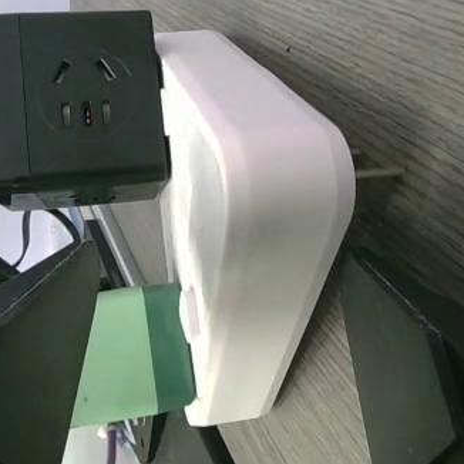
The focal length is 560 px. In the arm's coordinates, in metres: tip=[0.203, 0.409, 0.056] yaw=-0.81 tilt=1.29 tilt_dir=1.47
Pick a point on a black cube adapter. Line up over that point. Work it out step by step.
Black cube adapter: pixel (64, 98)
Going straight down, the gripper lands at: (216, 258)
Offset right in the picture ≈ -0.044 m
Offset up in the picture ≈ 0.046 m
Picture right, in the arm's axes = (cos(yaw), sin(yaw)) = (cos(-0.81), sin(-0.81)) = (0.689, -0.724)
Picture up, in the arm's axes = (-sin(yaw), cos(yaw)) = (0.724, 0.689)
Move = offset right * picture right + offset up * picture up = -0.044 * (0.689, -0.724) + 0.046 * (0.724, 0.689) = (0.003, 0.064) m
Goal = tip + move = (0.203, 0.409) + (0.003, 0.064) = (0.206, 0.473) m
Distance to move = sqrt(0.003^2 + 0.064^2) = 0.064 m
Already lined up (within 0.02 m)? 0.064 >= 0.02, so no
